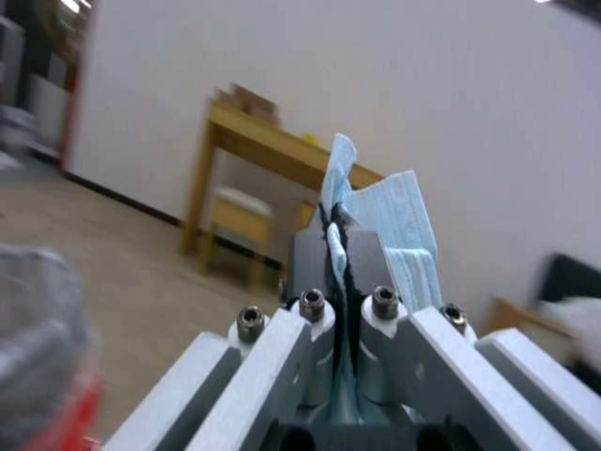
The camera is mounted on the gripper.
What distance separates the spot at pixel (533, 57) from the camera?
[A] 7.4 feet
[B] 4.7 feet
-> [A] 7.4 feet
So how far is the spot at pixel (133, 186) from the spot at pixel (106, 381)?
[A] 5.6 feet
[B] 3.2 feet
-> [A] 5.6 feet
Which object lies further away from the lens, the spot at pixel (530, 205) or the spot at pixel (106, 381)?
[A] the spot at pixel (106, 381)
[B] the spot at pixel (530, 205)
-> [B] the spot at pixel (530, 205)
Tell me if the spot at pixel (133, 186) is nearer to the camera than 4 feet.
[A] Yes
[B] No
-> [B] No
Tell me the distance between the spot at pixel (508, 85) and the spot at pixel (493, 131).
[A] 2.6 feet
[B] 1.5 feet
[C] 0.9 feet
-> [C] 0.9 feet
Tell me how far into the scene the spot at pixel (434, 72) sits, measured from the camera.
[A] 7.5 feet
[B] 5.3 feet
[C] 10.5 feet
-> [A] 7.5 feet
If I'm looking through this camera, how far away is the spot at pixel (493, 131)?
[A] 7.6 feet
[B] 4.1 feet
-> [A] 7.6 feet
Let me know the depth of the spot at pixel (508, 85).
[A] 7.5 feet
[B] 3.8 feet
[C] 14.8 feet
-> [A] 7.5 feet
